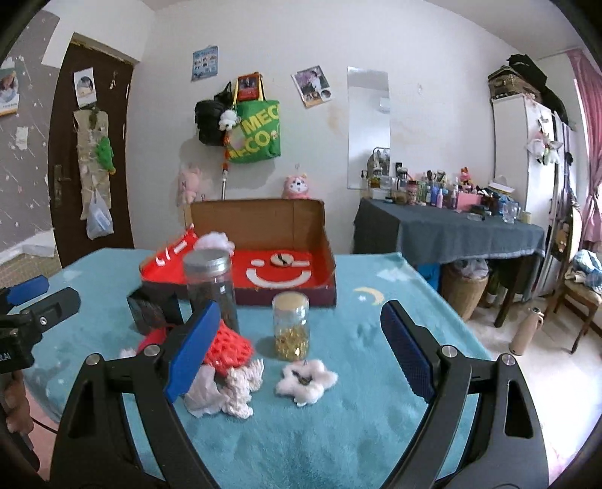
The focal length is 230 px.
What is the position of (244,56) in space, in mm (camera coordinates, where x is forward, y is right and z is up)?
(1229, -383, 1292)

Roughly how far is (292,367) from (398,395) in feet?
0.411

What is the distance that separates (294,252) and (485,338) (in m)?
1.466

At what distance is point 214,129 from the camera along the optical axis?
4.011 ft

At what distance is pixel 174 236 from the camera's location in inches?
64.25

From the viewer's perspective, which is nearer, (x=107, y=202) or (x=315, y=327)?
(x=315, y=327)

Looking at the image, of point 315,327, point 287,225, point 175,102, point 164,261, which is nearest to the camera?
point 315,327

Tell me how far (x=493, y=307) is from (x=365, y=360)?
190.3 centimetres

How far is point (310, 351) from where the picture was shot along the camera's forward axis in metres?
0.273

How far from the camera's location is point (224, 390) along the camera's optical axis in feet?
0.637

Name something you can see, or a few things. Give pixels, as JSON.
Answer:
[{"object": "red-lined box", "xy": [320, 278]}]

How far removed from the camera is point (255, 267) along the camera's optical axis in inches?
20.15

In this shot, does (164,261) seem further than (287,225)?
No

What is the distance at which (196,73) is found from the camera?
126.0cm

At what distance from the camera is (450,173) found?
4.706ft

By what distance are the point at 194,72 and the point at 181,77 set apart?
11.8cm

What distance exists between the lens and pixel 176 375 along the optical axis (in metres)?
0.061

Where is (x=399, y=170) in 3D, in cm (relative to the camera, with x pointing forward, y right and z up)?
(123.2, 58.6, 40.8)
